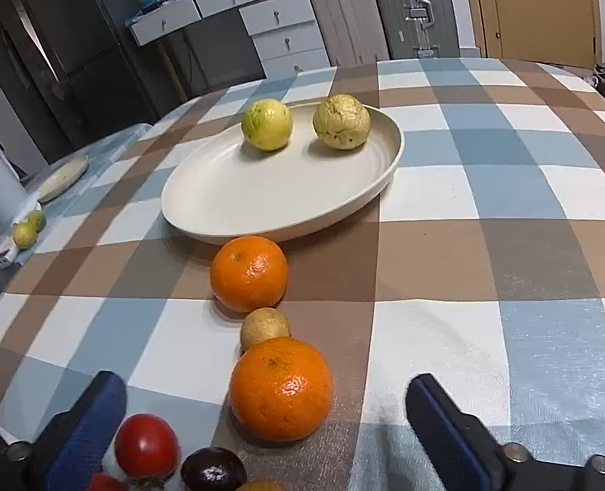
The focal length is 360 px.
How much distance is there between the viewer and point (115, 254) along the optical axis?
0.912 ft

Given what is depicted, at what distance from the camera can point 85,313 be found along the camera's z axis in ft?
0.751

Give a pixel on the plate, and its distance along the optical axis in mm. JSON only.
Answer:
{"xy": [249, 206], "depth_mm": 265}

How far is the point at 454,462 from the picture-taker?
0.074m

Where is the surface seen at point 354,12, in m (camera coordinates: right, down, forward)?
(0.266, -1.081, 1.369)

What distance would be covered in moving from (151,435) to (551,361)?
0.585 feet

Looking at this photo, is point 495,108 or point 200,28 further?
point 200,28

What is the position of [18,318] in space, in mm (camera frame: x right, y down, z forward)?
(-271, 64, 253)

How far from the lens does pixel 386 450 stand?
0.120m

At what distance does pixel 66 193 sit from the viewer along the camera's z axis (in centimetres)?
73.1

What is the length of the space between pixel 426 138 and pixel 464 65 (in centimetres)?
25.2

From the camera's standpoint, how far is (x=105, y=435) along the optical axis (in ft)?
0.264

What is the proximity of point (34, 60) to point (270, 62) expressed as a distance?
172.3 centimetres

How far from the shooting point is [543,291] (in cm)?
15.2

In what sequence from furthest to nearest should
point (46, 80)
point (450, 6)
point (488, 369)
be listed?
point (46, 80)
point (450, 6)
point (488, 369)

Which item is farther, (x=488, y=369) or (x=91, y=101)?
(x=91, y=101)

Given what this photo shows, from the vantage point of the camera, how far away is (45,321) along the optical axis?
237mm

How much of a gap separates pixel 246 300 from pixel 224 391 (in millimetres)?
47
